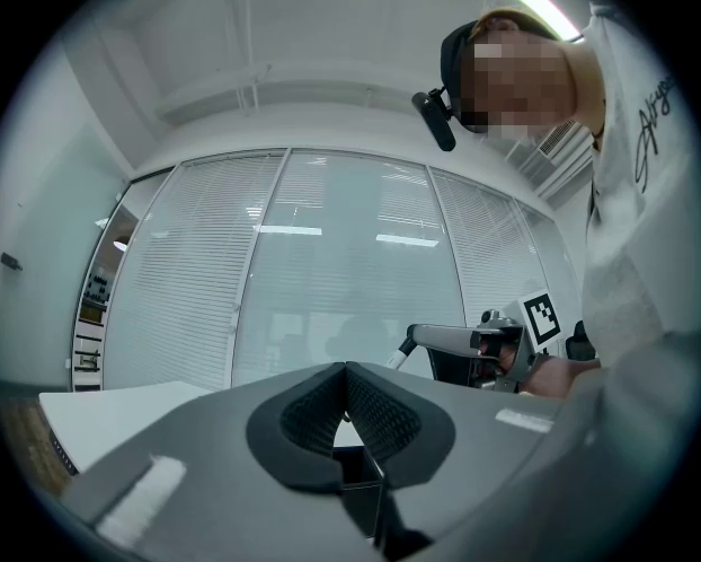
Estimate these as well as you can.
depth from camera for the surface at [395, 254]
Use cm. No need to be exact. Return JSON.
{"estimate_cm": 85}
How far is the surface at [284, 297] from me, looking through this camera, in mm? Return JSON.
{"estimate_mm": 718}
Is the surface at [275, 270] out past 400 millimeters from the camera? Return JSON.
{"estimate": true}
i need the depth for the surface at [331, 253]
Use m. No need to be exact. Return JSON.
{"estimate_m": 0.81}
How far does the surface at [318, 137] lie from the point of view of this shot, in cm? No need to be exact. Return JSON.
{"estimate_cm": 115}
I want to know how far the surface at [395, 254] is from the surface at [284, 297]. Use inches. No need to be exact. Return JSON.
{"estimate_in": 23}
